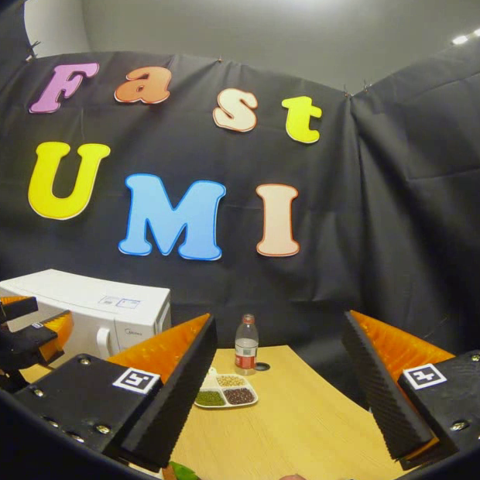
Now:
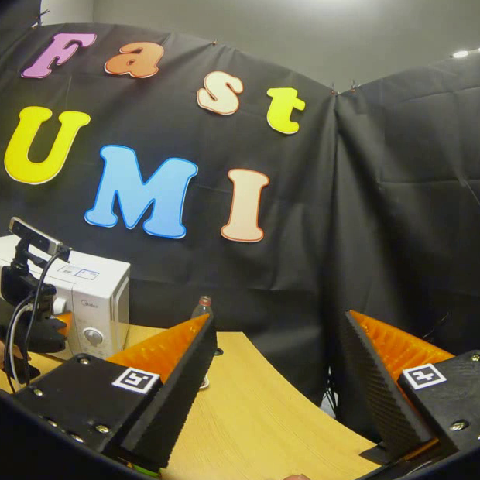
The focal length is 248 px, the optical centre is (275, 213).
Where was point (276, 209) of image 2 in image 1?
[309, 220]
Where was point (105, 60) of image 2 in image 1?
[114, 88]
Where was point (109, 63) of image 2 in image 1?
[118, 92]
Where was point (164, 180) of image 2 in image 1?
[193, 203]
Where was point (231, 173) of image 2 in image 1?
[259, 189]
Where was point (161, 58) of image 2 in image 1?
[170, 81]
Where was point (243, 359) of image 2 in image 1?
[290, 371]
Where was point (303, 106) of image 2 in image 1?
[319, 113]
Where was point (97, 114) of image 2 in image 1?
[117, 145]
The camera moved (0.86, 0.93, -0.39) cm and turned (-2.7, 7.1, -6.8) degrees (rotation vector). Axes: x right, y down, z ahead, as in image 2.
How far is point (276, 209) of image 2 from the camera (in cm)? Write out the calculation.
Same point in image 1: (309, 220)
Lens distortion: small
Without the rotation = (309, 220) rotated by (2.7, -7.1, 6.8) degrees = (278, 210)
Shift in x = 278 − 276 = 2 px, too small to triangulate
Estimated depth ≈ 94.2 cm
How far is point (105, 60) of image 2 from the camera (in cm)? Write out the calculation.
Same point in image 1: (114, 88)
Lens distortion: too large to triangulate
Estimated depth ≈ 60.5 cm
